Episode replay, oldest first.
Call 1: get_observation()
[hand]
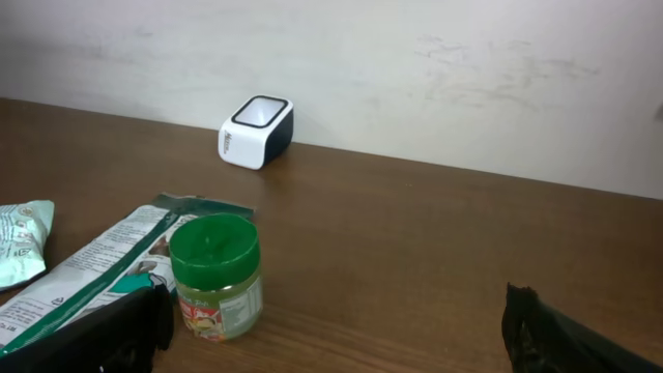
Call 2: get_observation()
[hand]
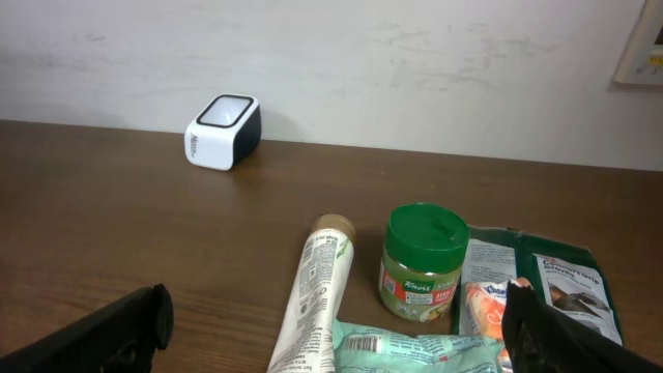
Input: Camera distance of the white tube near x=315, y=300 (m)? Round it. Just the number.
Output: 0.26
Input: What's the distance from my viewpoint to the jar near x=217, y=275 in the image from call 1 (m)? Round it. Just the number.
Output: 0.24
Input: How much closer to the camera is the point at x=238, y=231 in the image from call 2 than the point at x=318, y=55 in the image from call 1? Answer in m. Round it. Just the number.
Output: 0.18
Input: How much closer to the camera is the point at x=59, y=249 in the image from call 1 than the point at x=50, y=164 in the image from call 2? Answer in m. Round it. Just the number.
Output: 0.18
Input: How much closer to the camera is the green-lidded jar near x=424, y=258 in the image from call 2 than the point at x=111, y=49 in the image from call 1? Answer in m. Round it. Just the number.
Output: 0.42
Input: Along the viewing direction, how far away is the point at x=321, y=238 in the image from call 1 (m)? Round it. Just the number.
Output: 0.40
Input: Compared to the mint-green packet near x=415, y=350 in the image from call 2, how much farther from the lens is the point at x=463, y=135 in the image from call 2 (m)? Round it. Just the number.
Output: 0.36
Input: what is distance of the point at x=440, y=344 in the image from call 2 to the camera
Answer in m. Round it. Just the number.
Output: 0.24
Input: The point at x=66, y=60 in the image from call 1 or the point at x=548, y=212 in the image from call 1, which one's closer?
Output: point at x=548, y=212 in the image from call 1
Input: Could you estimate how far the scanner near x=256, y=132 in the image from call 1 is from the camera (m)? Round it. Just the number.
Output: 0.53
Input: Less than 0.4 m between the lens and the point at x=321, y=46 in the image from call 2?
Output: No
